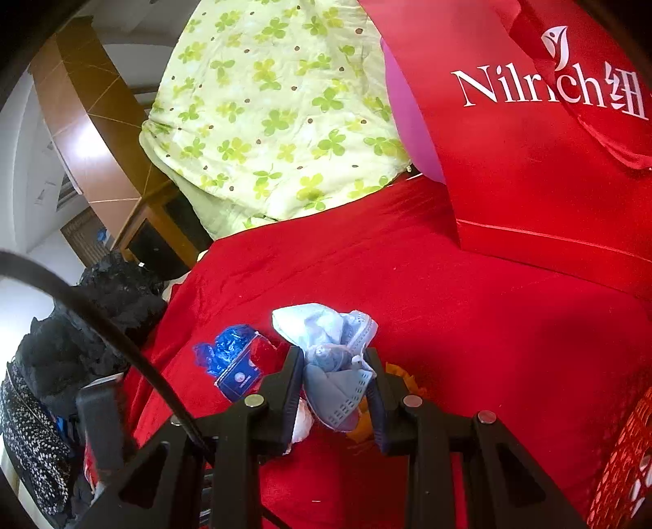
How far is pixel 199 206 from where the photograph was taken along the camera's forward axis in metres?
0.96

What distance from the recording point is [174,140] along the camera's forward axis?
2.519 ft

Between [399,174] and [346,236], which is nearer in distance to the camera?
[346,236]

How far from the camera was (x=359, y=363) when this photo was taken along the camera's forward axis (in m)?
0.12

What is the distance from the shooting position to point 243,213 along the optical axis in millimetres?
922

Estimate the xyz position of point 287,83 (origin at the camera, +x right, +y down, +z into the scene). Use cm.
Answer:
(-14.9, -70.1, 64.1)

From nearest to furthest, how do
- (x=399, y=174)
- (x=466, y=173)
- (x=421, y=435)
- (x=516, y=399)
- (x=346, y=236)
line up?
1. (x=421, y=435)
2. (x=516, y=399)
3. (x=466, y=173)
4. (x=346, y=236)
5. (x=399, y=174)

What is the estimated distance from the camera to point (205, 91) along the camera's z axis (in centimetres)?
65.9

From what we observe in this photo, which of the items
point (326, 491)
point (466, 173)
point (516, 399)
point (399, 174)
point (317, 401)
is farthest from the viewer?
point (399, 174)

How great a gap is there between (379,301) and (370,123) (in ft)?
2.12

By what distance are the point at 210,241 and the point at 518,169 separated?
45.98 inches

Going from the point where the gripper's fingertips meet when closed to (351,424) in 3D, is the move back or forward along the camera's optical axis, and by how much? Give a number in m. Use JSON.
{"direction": "back", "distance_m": 0.024}

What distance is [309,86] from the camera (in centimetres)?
64.2

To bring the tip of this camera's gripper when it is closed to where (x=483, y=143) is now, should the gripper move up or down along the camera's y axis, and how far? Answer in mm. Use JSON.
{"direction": "up", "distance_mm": 156}

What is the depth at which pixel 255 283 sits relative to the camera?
53.9cm

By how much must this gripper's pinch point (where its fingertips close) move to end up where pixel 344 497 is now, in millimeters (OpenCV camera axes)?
(10, 127, 13)

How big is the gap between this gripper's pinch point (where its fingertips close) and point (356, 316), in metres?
0.03

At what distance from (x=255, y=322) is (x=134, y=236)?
94.4cm

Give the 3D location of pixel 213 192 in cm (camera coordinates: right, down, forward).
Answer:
(-41.9, -33.6, 78.5)

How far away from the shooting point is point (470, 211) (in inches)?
8.50

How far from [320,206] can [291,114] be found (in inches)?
14.45

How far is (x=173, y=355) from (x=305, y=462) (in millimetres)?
531

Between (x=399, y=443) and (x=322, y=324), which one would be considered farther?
(x=322, y=324)

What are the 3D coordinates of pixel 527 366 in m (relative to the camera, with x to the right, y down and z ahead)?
(0.153, 0.063, 0.141)

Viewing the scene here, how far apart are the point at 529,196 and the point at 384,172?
0.56 meters

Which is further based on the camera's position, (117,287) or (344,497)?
(117,287)

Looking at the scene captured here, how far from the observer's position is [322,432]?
0.20 metres
